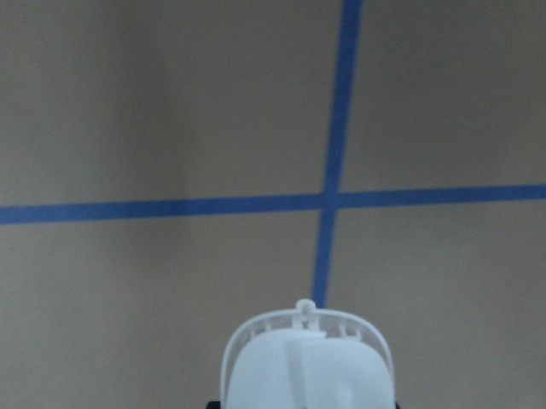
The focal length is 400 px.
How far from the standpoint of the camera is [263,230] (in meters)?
0.242

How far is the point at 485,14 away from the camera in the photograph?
0.696ft

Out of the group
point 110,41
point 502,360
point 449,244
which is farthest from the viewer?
point 502,360

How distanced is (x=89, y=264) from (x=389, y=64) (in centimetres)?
21.0

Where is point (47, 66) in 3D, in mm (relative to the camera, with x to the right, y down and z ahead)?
(-113, -70, 198)

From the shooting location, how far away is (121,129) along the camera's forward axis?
0.213 metres

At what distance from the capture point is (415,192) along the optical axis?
9.88 inches

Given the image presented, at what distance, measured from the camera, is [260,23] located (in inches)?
7.89

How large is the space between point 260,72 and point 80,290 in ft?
0.564

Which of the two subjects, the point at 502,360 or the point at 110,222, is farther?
the point at 502,360

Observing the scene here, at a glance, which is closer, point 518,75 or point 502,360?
point 518,75

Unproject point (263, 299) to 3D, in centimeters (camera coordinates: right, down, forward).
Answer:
(-0.7, 6.3, 26.5)

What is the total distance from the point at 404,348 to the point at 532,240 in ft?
0.387

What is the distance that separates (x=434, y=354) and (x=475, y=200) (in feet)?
0.413

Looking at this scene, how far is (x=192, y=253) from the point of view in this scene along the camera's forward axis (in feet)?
0.809

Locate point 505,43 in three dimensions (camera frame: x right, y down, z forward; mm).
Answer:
(130, -91, 220)

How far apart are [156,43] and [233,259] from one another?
132 millimetres

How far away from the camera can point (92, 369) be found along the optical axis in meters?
0.269

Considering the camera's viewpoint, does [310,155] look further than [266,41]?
Yes

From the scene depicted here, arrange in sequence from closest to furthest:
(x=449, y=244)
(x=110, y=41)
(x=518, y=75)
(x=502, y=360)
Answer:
(x=110, y=41) < (x=518, y=75) < (x=449, y=244) < (x=502, y=360)

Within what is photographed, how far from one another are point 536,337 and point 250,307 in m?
0.229

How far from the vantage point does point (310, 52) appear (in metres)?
0.209

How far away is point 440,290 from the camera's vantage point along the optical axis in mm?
275
